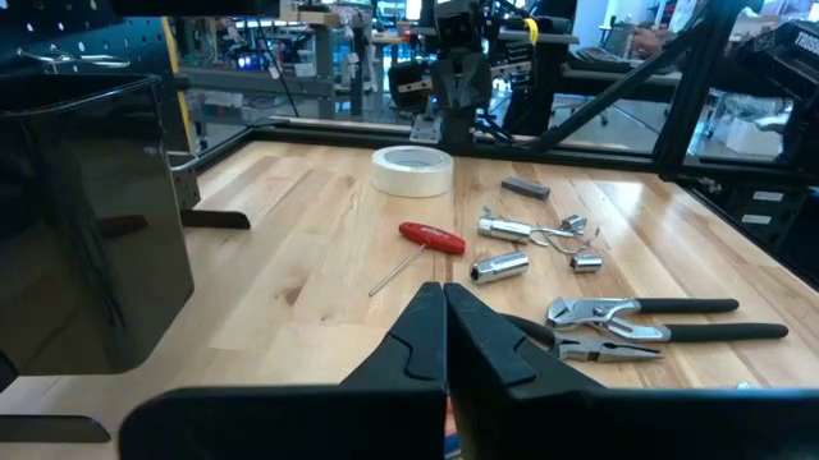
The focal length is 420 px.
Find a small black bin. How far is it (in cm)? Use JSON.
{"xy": [95, 267], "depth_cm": 17.8}
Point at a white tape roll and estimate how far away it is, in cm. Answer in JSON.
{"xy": [411, 178], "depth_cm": 54.7}
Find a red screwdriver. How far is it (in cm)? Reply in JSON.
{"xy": [430, 237], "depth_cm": 43.7}
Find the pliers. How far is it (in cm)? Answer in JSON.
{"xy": [581, 349], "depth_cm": 30.4}
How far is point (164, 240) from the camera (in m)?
0.230
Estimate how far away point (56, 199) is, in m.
0.157
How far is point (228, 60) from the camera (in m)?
2.494
